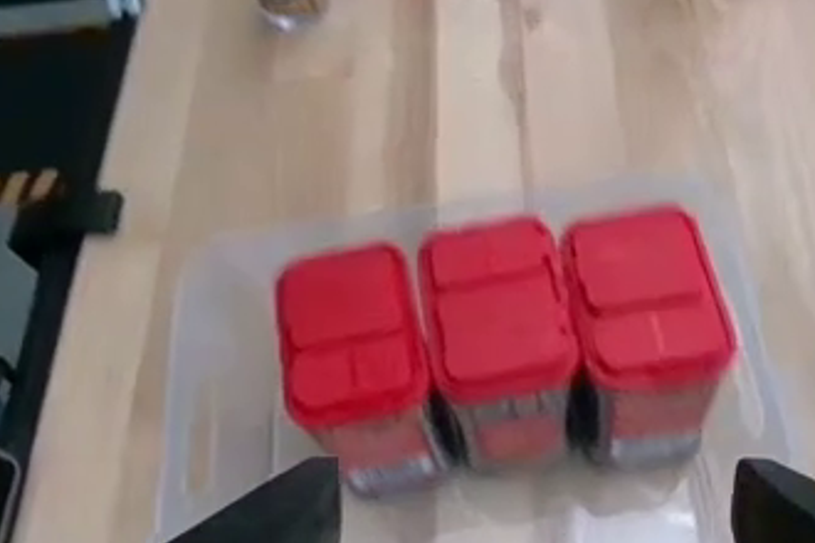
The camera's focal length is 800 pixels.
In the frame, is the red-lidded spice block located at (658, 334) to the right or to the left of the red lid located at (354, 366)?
Right

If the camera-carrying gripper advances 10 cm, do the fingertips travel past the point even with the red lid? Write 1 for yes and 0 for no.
0

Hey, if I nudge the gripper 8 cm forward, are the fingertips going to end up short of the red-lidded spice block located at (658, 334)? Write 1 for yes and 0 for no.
1

